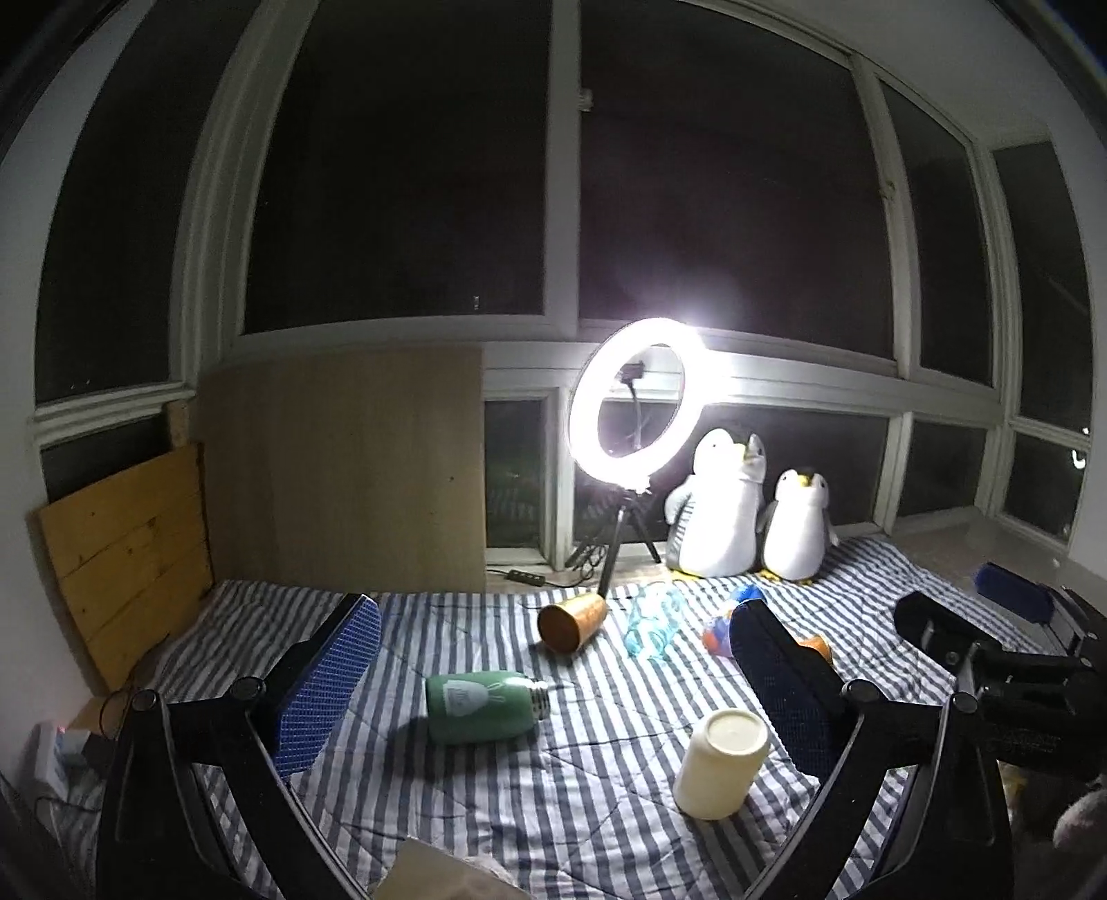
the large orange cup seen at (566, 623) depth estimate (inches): 22
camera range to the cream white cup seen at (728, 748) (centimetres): 28
